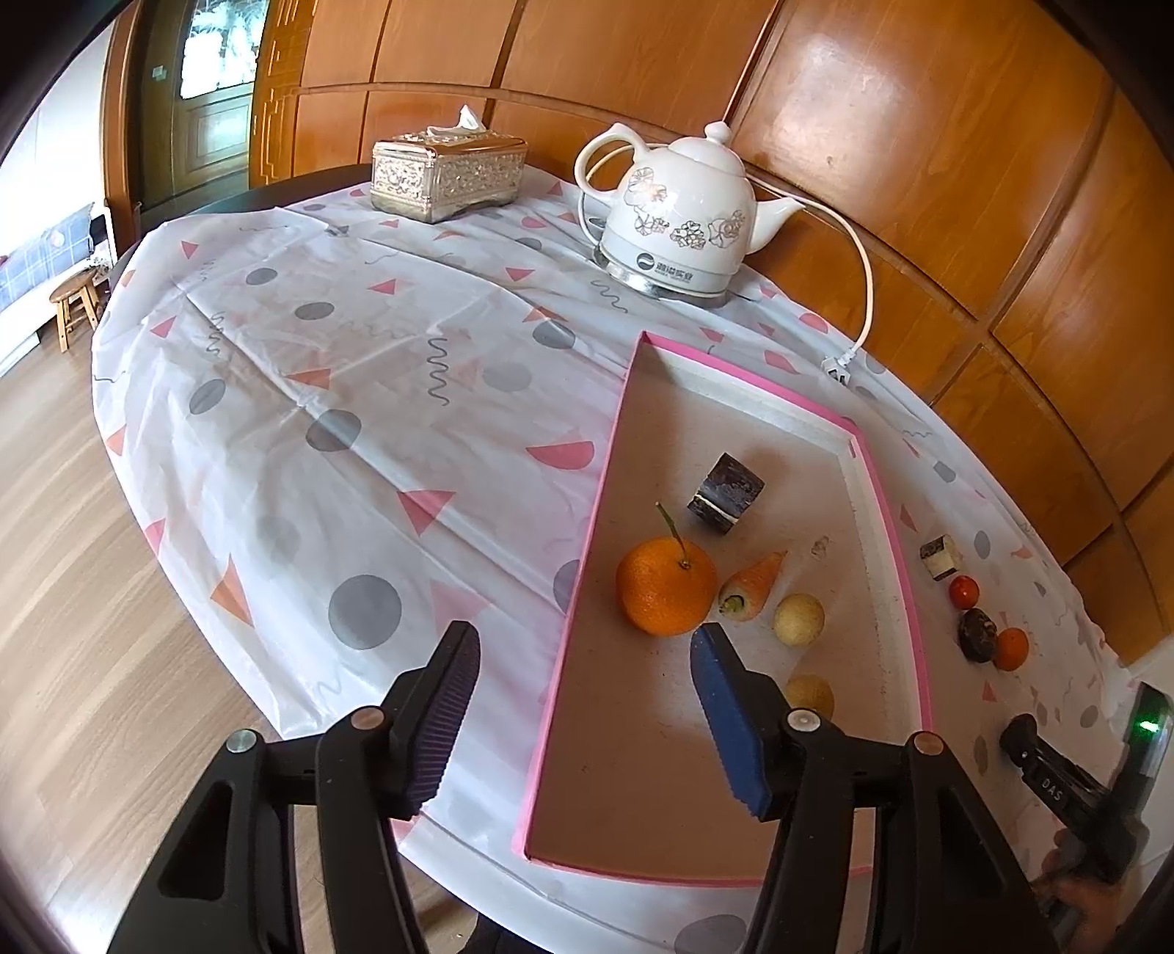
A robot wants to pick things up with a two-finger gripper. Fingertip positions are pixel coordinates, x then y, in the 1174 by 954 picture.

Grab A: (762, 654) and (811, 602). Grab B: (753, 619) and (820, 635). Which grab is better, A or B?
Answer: A

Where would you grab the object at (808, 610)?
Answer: [[787, 667], [788, 591]]

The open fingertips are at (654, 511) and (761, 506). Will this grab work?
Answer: Yes

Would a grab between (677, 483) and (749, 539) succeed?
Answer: Yes

